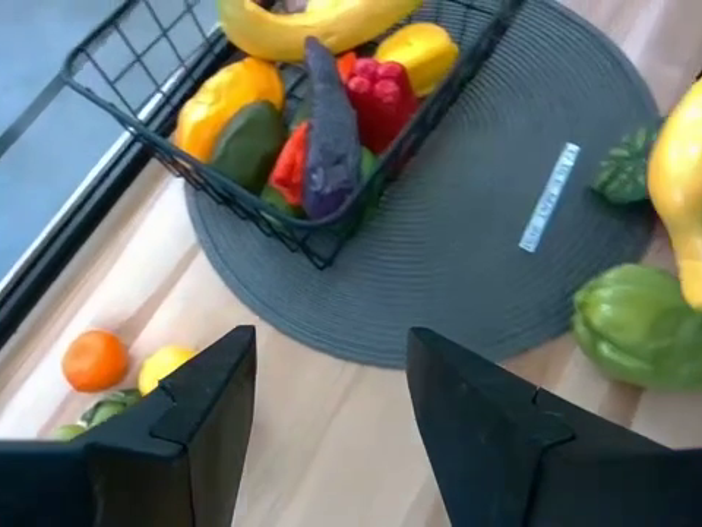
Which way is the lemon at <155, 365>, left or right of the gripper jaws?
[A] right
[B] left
[B] left
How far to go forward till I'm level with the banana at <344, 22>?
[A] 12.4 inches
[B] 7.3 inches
[A] 12.4 inches
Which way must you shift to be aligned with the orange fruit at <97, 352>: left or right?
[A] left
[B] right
[A] left
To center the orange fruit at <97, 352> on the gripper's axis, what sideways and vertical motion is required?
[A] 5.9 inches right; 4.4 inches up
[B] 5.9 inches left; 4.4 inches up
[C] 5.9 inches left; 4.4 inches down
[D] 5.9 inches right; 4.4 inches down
[C] 5.9 inches left; 4.4 inches down
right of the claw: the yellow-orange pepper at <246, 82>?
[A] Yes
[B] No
[B] No
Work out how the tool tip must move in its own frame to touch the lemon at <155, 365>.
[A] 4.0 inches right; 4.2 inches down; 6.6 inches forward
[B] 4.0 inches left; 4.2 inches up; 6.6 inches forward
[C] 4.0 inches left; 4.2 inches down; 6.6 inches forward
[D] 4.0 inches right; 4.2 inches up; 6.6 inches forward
[C] 4.0 inches left; 4.2 inches down; 6.6 inches forward
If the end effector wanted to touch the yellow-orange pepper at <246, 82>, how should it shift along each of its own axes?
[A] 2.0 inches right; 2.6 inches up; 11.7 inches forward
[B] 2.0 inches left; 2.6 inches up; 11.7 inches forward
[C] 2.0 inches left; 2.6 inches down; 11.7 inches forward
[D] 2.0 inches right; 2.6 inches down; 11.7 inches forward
[B] 2.0 inches left; 2.6 inches up; 11.7 inches forward
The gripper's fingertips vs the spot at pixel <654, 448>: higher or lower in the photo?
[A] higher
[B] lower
[A] higher
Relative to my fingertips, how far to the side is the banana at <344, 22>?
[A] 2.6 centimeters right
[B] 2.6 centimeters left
[A] 2.6 centimeters right
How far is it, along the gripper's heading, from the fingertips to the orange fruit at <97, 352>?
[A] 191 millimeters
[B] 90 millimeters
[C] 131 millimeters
[A] 191 millimeters
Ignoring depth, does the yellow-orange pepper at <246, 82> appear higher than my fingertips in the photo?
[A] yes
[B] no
[A] yes
